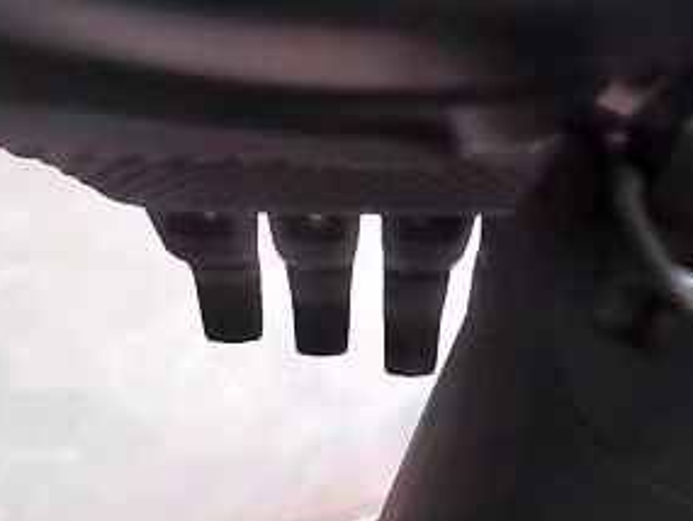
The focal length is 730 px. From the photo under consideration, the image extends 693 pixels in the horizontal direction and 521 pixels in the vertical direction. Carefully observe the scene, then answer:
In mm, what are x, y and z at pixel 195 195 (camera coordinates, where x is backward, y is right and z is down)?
(-78, -15, -6)

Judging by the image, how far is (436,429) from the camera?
68mm

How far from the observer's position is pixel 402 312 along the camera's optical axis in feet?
0.48

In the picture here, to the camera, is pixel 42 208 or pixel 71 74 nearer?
pixel 71 74

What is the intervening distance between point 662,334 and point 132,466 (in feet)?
1.31

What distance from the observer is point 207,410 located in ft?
1.32

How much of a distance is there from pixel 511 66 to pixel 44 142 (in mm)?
39

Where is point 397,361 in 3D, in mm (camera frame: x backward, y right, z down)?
(-159, 11, 22)

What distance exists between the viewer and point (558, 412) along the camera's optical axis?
2.17 inches

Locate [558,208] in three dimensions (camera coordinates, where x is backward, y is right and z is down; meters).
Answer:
(-0.056, 0.016, -0.004)

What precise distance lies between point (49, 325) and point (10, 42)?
14.91 inches

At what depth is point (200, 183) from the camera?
73mm

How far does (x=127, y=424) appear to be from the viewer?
407mm

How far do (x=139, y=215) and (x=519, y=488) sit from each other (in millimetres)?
361

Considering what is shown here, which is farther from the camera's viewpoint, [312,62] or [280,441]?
[280,441]

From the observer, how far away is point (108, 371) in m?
0.41

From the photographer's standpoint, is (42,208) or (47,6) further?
(42,208)

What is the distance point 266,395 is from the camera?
399 mm

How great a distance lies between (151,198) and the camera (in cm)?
7.9

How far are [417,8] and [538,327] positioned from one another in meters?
0.02

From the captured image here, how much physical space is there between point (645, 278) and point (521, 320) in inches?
0.41
